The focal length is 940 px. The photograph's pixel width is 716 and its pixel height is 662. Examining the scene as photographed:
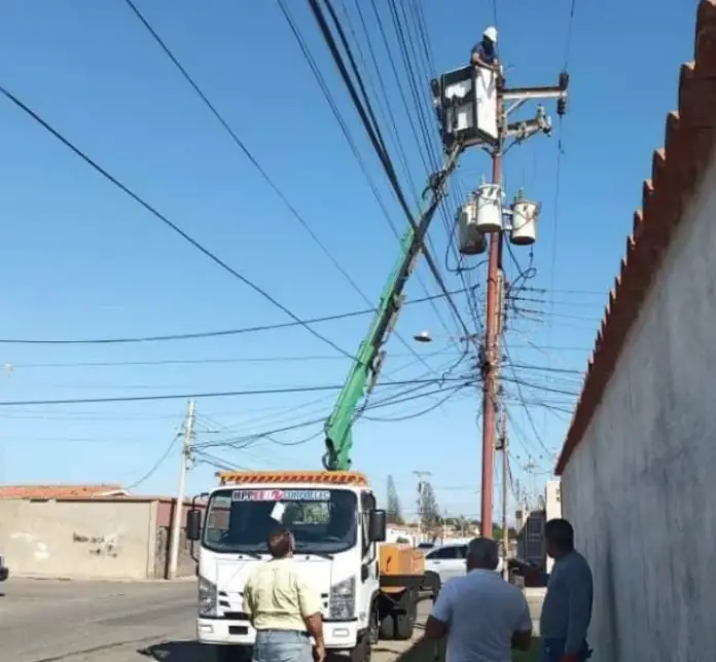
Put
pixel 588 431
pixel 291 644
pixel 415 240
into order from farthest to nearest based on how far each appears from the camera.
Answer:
pixel 415 240 → pixel 588 431 → pixel 291 644

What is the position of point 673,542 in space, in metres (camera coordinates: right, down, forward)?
(1.53, 1.03, 4.58)

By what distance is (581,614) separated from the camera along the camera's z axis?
6172 millimetres

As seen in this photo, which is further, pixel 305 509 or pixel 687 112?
pixel 305 509

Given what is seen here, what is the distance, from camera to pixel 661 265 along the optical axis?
474cm

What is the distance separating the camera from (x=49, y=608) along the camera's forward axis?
2211 centimetres

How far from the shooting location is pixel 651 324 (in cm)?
510

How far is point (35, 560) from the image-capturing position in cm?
4316

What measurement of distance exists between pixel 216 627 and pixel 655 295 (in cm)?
768

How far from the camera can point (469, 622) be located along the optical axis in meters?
5.02

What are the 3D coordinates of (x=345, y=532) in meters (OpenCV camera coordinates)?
(-0.15, 2.41, 11.25)

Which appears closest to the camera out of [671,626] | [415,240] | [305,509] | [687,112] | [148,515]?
[687,112]

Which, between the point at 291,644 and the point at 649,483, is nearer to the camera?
the point at 649,483

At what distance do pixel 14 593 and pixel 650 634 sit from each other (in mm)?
26353

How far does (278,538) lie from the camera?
6379 mm

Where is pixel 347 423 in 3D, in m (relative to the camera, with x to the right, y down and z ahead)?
(-0.20, 1.69, 17.27)

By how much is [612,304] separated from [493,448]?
14249mm

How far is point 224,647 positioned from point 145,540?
32543mm

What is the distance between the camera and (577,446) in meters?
11.2

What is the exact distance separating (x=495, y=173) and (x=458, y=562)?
1396 cm

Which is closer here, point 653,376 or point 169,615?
point 653,376

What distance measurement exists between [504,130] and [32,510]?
3237 centimetres

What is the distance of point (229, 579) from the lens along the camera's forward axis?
36.0 feet
